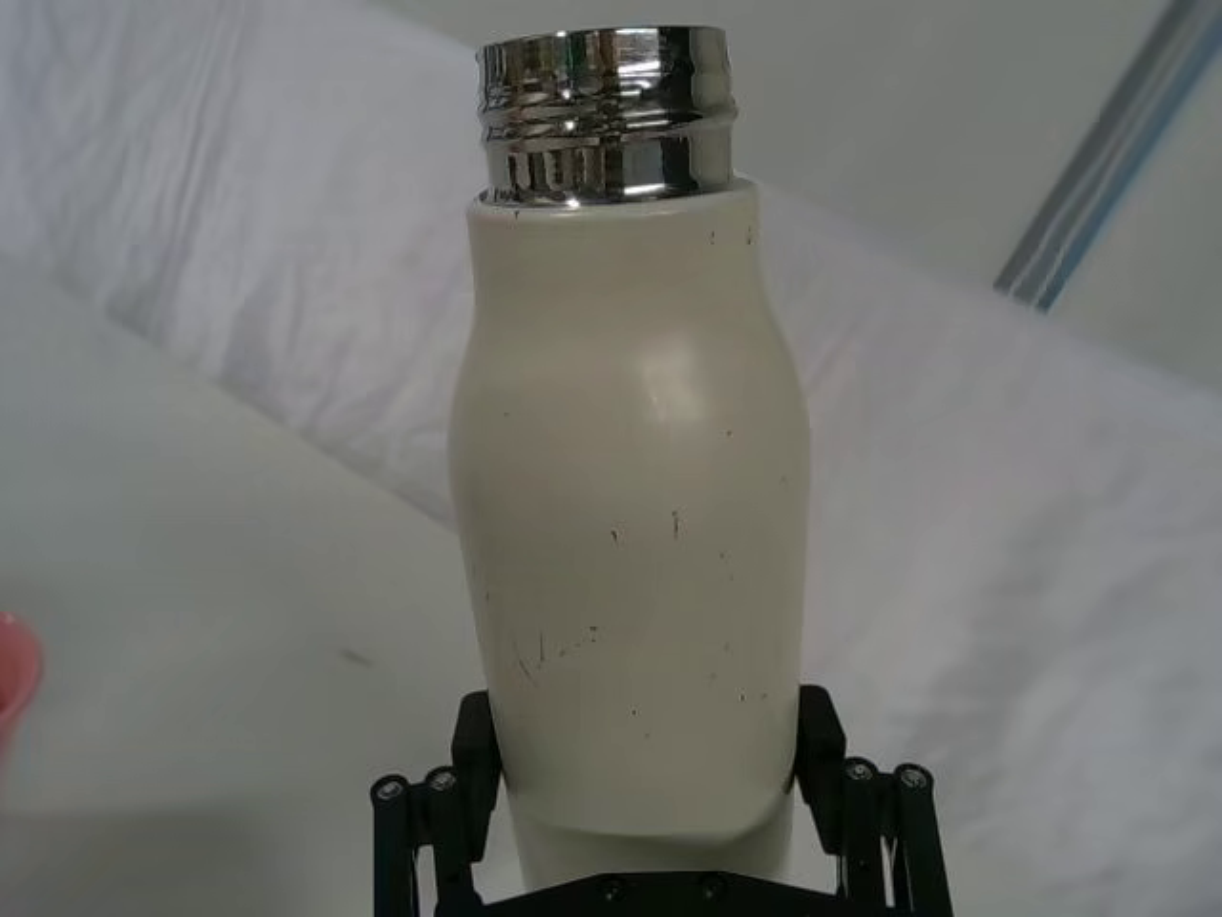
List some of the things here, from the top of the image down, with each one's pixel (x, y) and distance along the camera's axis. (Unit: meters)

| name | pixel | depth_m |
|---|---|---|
| white cloth | [1016, 537] | 0.488 |
| pink cup | [20, 648] | 0.213 |

